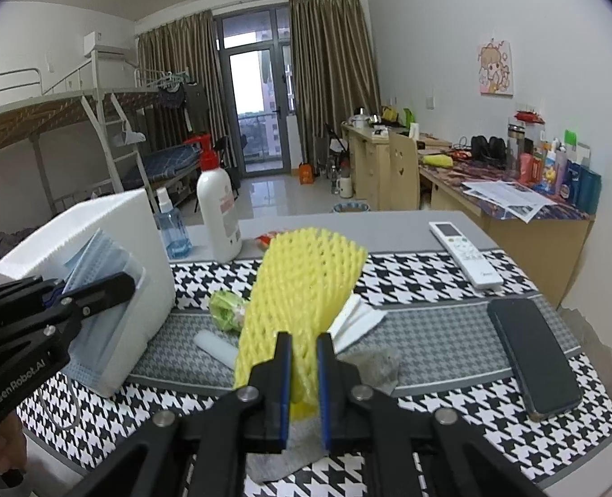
> The white foam stick at column 218, row 350 and the blue spray bottle at column 170, row 229: which is further from the camera?
That would be the blue spray bottle.
> Going by depth from the camera, is the grey sock at column 370, row 363 the nearer one relative to the green packet at column 224, row 312?
yep
> Camera-to-black phone at column 532, row 354 range, in cm?
19.5 cm or so.
> Can you tell me which is farther away, the foam box at column 123, row 224 or the white pump bottle at column 218, row 215?
The farther one is the white pump bottle.
> Give me the range from the camera to the remote at column 467, row 253. (in cm)
It's roughly 36.0 cm from the lens.
